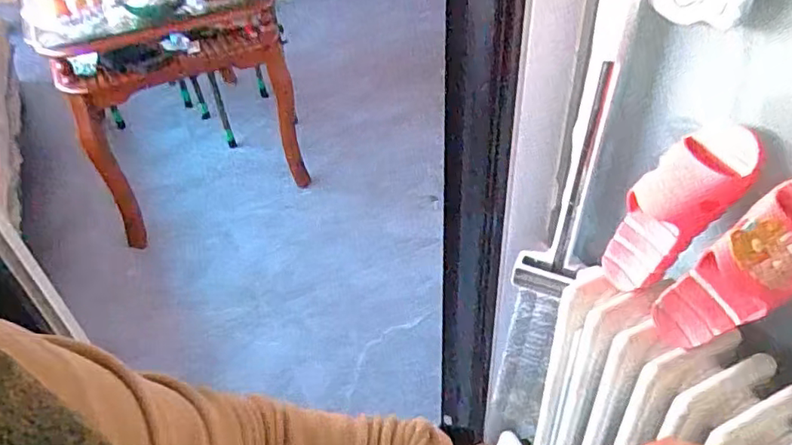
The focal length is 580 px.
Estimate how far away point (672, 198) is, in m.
0.63
